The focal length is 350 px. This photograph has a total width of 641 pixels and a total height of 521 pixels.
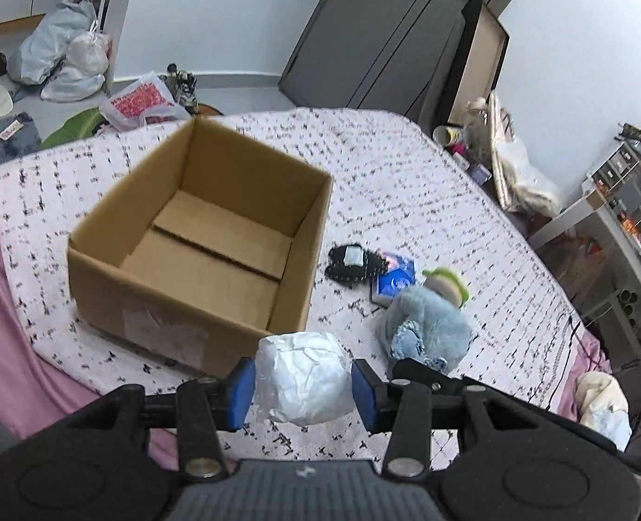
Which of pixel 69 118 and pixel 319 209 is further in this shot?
pixel 69 118

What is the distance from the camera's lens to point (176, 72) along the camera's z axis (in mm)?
1167

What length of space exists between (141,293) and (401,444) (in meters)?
0.16

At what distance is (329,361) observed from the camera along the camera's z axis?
139 mm

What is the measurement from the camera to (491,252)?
596 mm

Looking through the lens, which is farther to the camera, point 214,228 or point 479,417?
point 214,228

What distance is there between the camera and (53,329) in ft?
0.67

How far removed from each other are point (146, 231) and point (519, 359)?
0.49 m

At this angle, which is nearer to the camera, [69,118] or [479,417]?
[479,417]

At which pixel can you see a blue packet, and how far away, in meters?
(394, 278), 0.381 meters

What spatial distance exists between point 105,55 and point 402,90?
3.897ft

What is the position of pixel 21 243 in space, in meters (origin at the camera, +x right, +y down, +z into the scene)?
(-0.267, -0.022, 0.224)

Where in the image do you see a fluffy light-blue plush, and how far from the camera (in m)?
[433,327], 0.283 m

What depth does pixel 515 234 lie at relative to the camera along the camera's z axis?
0.68 m

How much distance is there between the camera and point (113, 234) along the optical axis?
22.6 centimetres

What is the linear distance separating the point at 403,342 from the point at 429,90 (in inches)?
31.93

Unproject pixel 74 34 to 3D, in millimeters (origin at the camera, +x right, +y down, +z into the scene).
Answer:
(-913, -893, 852)

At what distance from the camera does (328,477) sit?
55 millimetres

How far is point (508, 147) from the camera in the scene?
0.86 m
